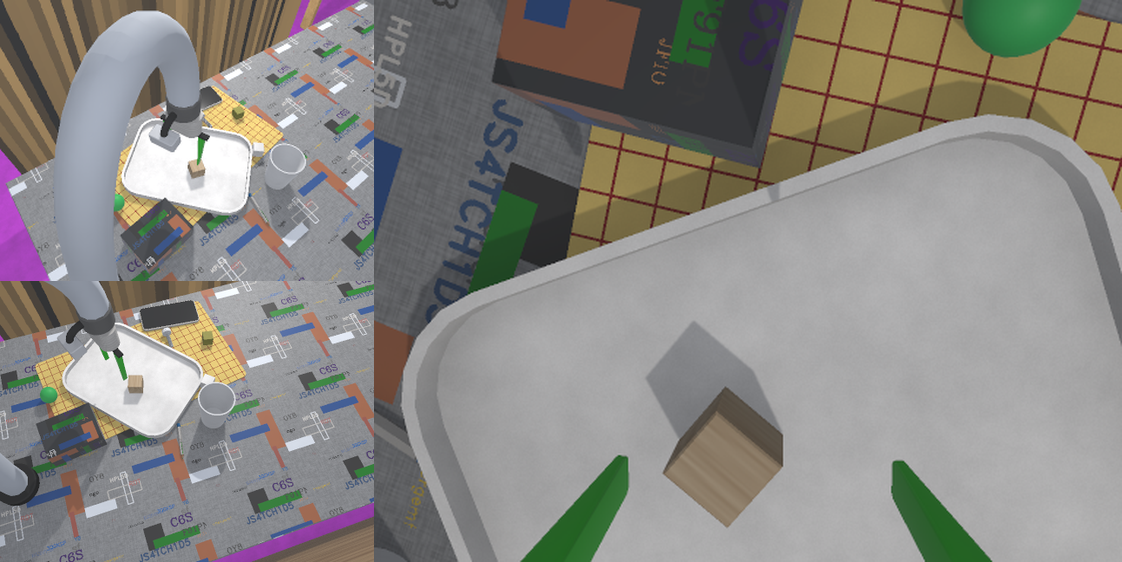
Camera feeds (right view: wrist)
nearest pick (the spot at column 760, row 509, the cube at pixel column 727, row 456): The cube at pixel column 727, row 456.
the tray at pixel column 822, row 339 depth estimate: 9 in.
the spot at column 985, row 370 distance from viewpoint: 9 in.
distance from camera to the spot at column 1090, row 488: 9 in.
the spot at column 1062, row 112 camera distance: 8 in.
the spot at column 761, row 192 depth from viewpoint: 8 in.
